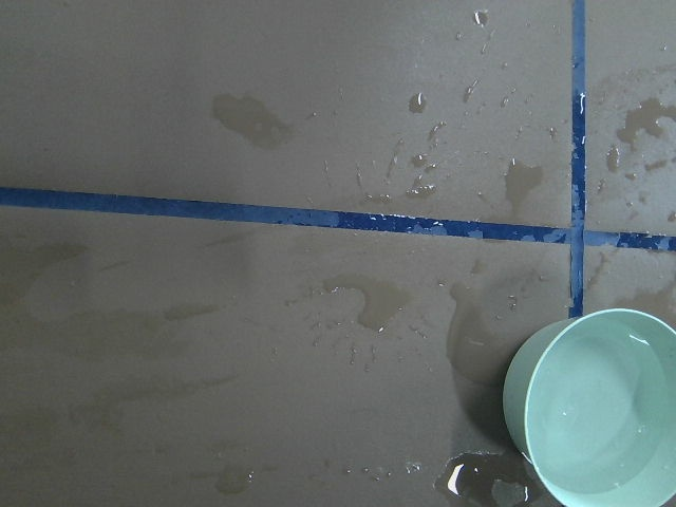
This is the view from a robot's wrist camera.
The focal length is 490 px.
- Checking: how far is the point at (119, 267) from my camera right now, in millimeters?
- Around 270 millimeters.
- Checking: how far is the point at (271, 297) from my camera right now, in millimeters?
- Around 286 millimeters.
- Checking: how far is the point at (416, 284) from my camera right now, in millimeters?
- Around 304 millimeters.
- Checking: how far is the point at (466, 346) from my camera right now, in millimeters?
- Around 309 millimeters.
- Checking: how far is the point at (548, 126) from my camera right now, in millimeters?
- Around 325 millimeters.
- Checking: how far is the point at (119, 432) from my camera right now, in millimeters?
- Around 268 millimeters.
